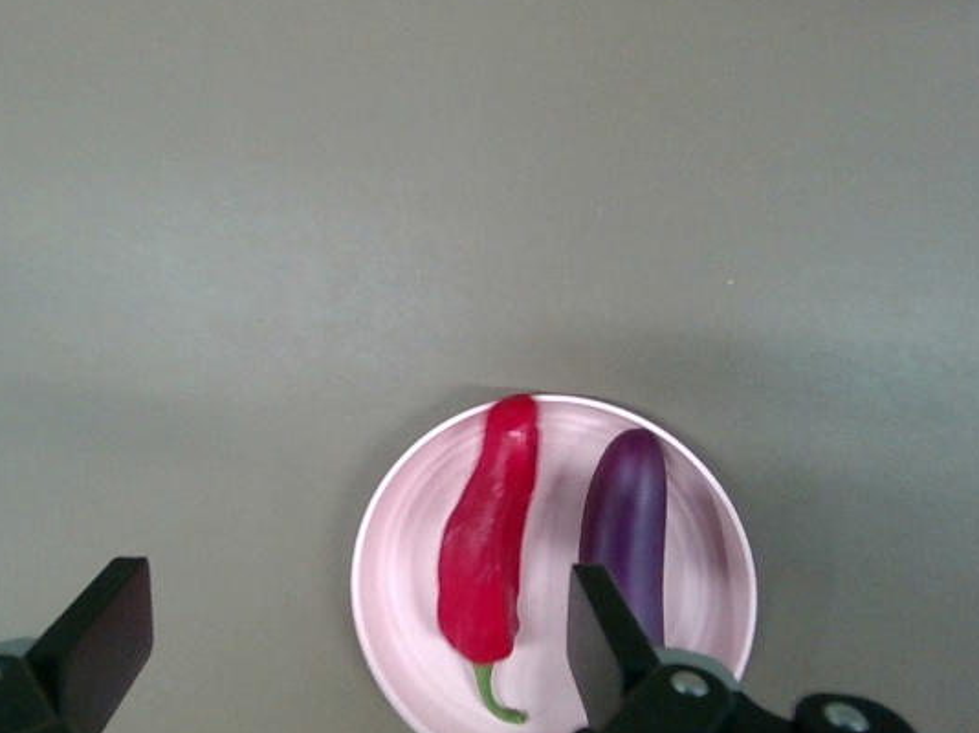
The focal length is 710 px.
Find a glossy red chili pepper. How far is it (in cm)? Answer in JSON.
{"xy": [486, 534], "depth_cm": 34.8}
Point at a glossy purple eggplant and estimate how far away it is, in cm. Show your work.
Location: (624, 523)
Opposite edges: (582, 534), (664, 537)
Size in the image = sqrt((664 - 582)^2 + (537 - 534)^2) = 82 px
Actual size ≈ 3.7 cm
Distance from the camera = focal length * actual size / size in the image = 710 * 3.7 / 82 = 32.0 cm
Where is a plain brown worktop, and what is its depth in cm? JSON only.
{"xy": [272, 200], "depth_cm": 39.2}
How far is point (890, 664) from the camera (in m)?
0.356
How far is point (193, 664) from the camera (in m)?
0.403
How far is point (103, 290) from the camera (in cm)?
40.5
